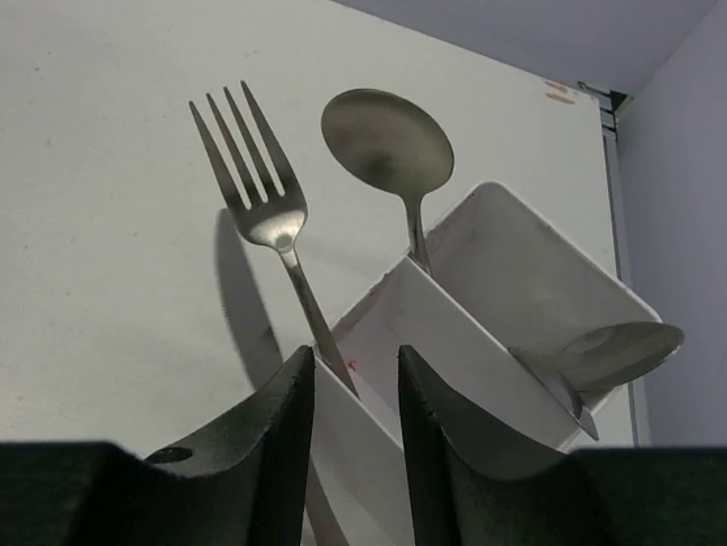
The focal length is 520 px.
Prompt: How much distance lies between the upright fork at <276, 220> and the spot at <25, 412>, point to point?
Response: roughly 0.172 m

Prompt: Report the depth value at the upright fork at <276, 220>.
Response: Maybe 0.183 m.

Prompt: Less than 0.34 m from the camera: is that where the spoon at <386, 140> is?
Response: Yes.

